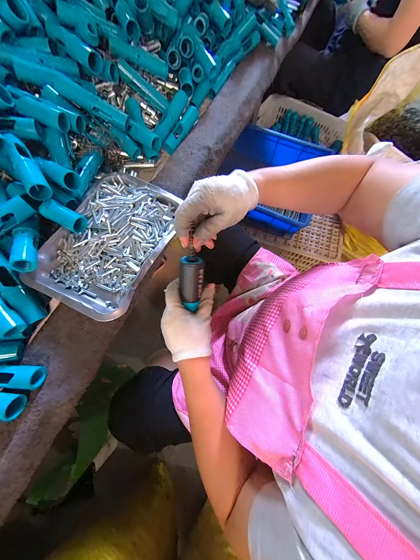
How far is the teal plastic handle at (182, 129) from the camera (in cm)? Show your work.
Endpoints: (196, 108), (166, 152)
Actual size: about 12.8 cm
Apparent size = sqrt((196 - 166)^2 + (152 - 108)^2) = 53 px
Focal length: about 190 px
Depth = focal length * actual size / apparent size = 190 * 12.8 / 53 = 45.9 cm
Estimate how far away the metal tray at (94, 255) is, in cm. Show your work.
Endpoints: (144, 181), (66, 305)
Actual size: about 25.7 cm
Apparent size = sqrt((144 - 66)^2 + (305 - 181)^2) = 146 px
Depth = focal length * actual size / apparent size = 190 * 25.7 / 146 = 33.4 cm
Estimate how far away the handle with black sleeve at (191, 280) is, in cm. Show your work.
Endpoints: (192, 255), (189, 311)
Actual size: about 7.9 cm
Apparent size = sqrt((192 - 189)^2 + (311 - 255)^2) = 56 px
Depth = focal length * actual size / apparent size = 190 * 7.9 / 56 = 26.8 cm
